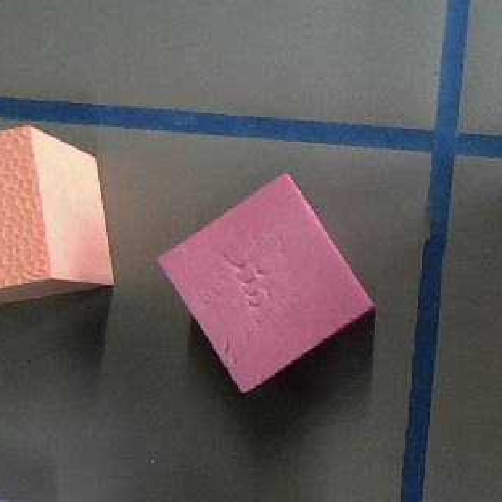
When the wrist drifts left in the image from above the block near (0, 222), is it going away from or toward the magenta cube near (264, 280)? Away from.
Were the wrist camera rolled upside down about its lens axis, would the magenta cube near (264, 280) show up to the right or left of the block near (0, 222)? Left.
